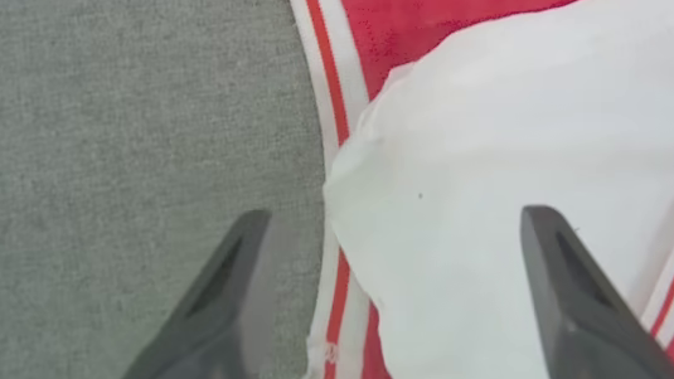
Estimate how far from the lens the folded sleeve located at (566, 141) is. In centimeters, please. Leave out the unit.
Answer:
17.3
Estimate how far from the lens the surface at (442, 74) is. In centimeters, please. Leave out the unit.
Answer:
17.0
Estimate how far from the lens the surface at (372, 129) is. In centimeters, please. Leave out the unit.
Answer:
17.1
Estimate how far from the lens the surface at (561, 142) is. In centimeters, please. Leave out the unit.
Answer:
17.3
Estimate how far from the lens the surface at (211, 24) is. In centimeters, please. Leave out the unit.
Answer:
19.1
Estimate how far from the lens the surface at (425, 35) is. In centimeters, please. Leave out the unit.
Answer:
18.4
